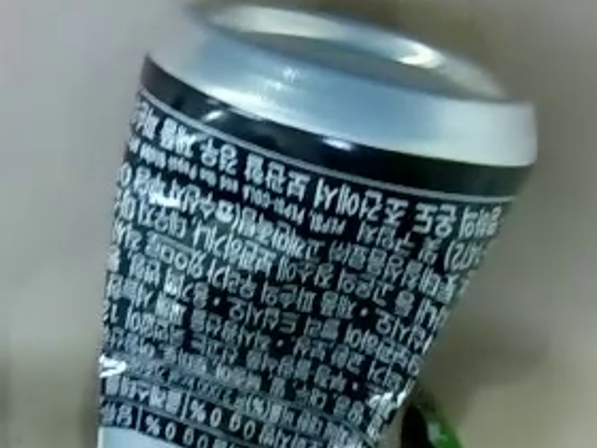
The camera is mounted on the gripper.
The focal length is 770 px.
deeper object, the point at (x=559, y=325) vs the point at (x=160, y=338) = the point at (x=559, y=325)
depth reading for the dark can at (x=292, y=383) = 9.4 cm
